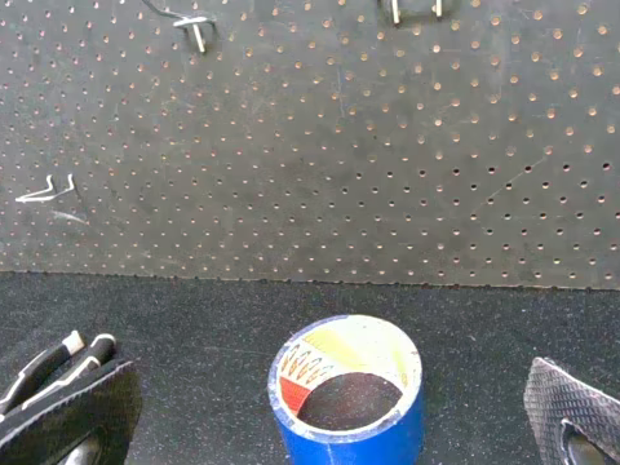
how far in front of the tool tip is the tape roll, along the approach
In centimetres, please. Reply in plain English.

Estimated 14.1 centimeters.

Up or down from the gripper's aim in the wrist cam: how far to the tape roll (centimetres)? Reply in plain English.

You need 14.6 centimeters down.

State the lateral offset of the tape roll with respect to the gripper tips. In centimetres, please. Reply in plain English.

0.5 centimeters to the right to line up with the tape roll.

